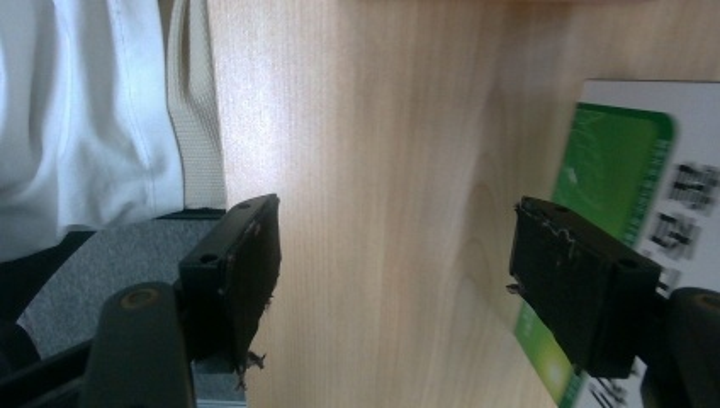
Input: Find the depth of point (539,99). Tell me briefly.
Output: Looks like 16.6 centimeters.
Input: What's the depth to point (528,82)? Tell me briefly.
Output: The camera is 16.3 centimeters from point (528,82).
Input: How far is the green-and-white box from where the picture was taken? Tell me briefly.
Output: Maybe 13.3 centimeters.
